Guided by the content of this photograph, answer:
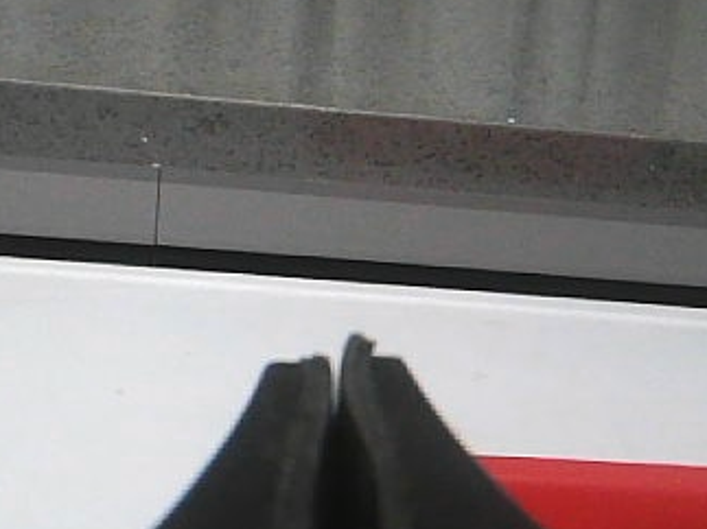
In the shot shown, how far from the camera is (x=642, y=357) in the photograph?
0.54 metres

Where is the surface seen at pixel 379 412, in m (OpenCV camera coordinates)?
(0.002, 0.014, 0.101)

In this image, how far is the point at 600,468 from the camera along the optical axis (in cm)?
40.1

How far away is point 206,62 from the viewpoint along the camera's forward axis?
58.1 cm

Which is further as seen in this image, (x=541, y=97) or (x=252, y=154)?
(x=541, y=97)

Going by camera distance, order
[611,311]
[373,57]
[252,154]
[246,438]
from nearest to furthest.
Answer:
[246,438], [252,154], [611,311], [373,57]

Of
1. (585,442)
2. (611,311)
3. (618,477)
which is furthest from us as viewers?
(611,311)

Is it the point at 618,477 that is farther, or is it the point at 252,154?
the point at 252,154

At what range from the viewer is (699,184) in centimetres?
56.6

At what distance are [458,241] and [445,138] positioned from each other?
0.07m

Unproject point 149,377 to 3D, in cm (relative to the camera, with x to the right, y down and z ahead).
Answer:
(-9.0, 4.9, 47.6)

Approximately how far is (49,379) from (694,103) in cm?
37.8

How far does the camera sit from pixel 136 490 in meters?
0.41

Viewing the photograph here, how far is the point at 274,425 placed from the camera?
0.10 meters

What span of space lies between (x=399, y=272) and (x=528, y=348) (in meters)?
0.09

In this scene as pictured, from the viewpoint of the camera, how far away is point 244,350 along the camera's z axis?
1.656ft

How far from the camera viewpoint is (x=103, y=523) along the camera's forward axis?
392 mm

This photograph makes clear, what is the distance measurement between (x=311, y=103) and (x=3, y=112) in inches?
6.04

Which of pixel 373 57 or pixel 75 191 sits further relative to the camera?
pixel 373 57

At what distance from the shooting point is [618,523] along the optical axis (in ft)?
1.30

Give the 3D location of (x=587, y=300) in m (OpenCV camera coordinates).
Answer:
(0.126, 0.019, 0.585)

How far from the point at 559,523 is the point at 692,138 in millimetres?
245
